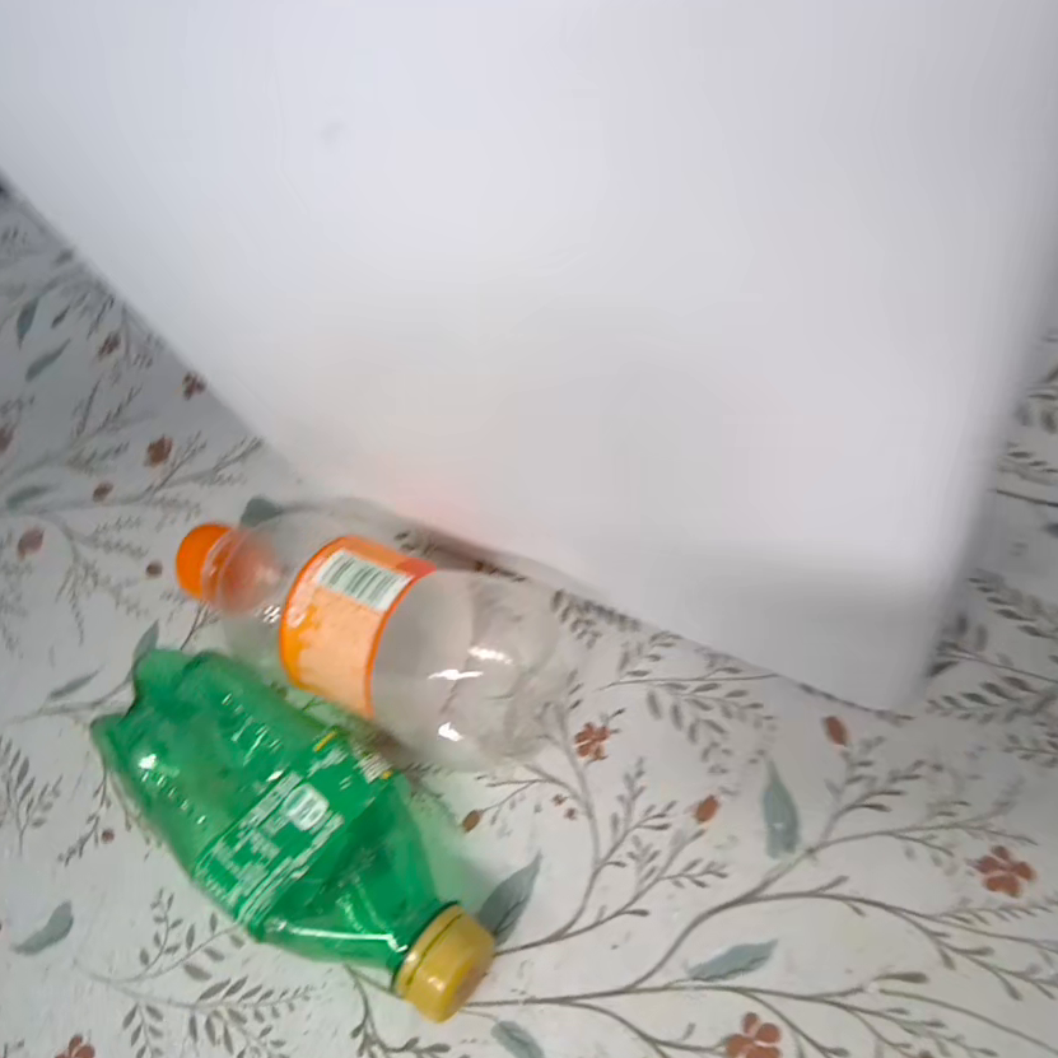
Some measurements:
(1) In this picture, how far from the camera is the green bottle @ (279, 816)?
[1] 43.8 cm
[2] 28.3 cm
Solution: [2] 28.3 cm
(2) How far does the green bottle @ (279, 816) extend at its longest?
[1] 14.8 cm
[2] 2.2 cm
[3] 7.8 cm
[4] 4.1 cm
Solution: [1] 14.8 cm
